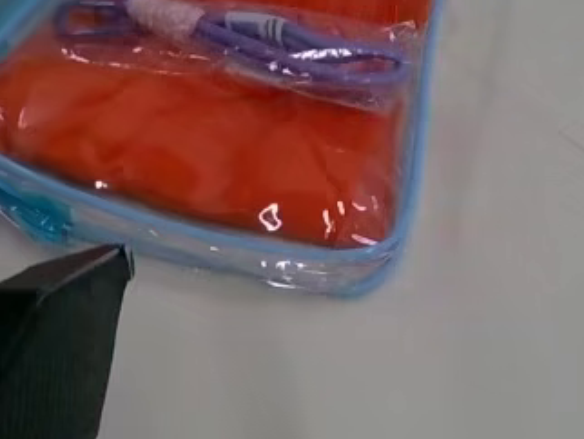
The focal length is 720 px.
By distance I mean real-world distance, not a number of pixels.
- line length the spot at (169,87) to the spot at (2,372): 24.1 centimeters
- line length the spot at (358,68) to the spot at (285,376): 14.1 centimeters
- line length the spot at (301,91) to the spot at (11,380): 24.7 centimeters
- the spot at (2,372) depth: 6.4 centimeters
- depth at the spot at (301,91): 30.1 centimeters
- farther from lens, the spot at (169,87) or the spot at (285,376): the spot at (169,87)
- the spot at (285,167) compared to the spot at (11,380), nearer: the spot at (11,380)
